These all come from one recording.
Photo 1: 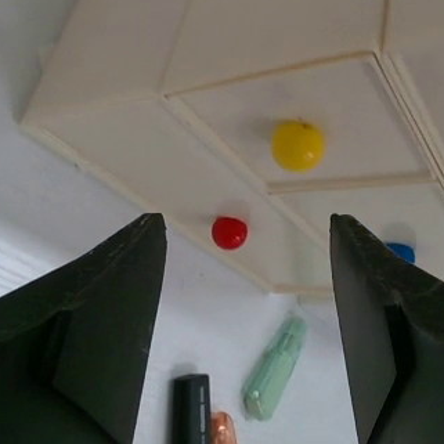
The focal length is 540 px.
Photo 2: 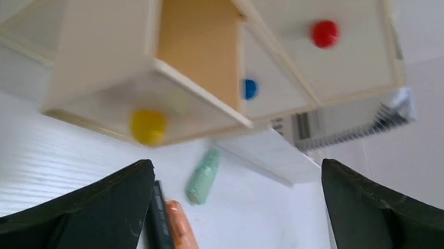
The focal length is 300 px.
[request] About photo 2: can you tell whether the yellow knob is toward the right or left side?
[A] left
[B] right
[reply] [A]
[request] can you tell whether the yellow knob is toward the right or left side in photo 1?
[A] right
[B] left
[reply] [A]
